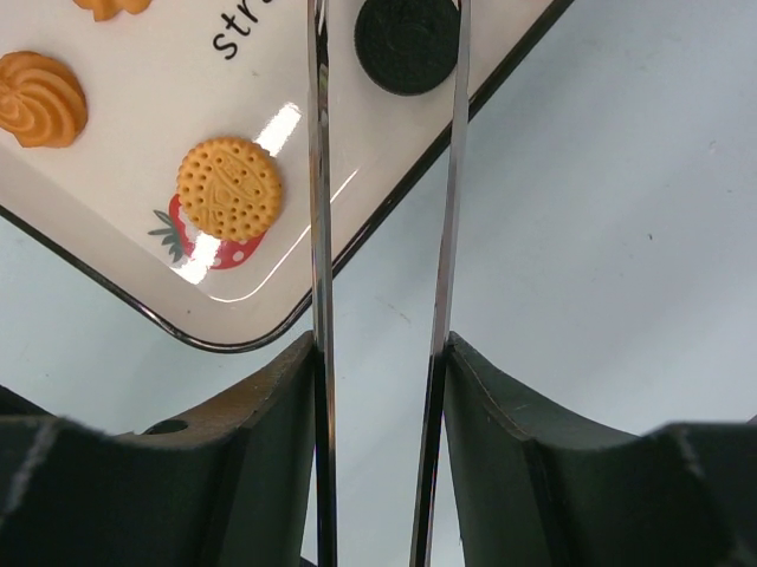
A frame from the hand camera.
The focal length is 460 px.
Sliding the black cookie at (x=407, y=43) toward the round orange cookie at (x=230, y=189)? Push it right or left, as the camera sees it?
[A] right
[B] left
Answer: [B] left
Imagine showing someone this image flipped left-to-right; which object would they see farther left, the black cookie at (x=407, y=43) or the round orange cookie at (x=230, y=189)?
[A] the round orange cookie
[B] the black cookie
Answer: [B] the black cookie
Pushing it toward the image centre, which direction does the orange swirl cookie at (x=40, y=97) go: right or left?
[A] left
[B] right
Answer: [B] right
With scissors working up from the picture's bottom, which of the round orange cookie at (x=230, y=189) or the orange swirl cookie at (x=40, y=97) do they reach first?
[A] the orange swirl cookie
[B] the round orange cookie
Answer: [B] the round orange cookie
